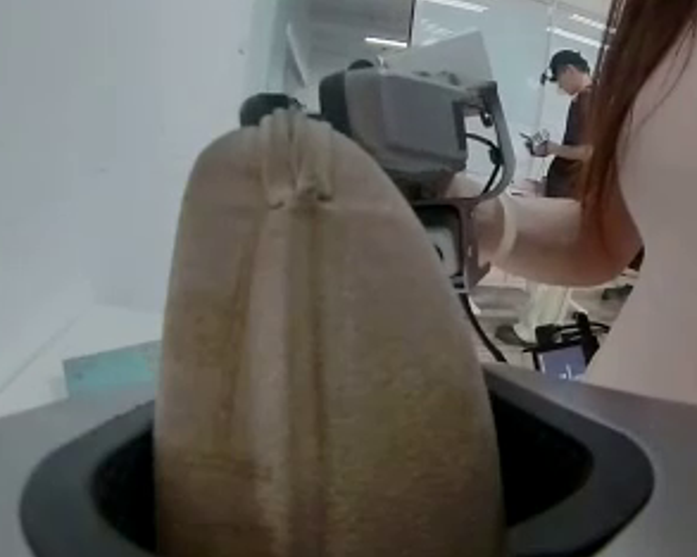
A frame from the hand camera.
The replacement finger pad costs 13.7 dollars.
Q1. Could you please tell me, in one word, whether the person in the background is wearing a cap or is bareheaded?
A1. Cap

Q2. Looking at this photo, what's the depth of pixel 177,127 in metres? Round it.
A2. 0.92

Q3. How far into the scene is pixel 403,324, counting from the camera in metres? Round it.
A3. 0.08

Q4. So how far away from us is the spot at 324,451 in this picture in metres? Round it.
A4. 0.07

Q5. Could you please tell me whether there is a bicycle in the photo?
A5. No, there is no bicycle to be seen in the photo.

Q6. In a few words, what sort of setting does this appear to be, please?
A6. A bright indoor workspace

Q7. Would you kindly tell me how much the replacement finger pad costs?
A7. The replacement finger pad costs 13.7 dollars.

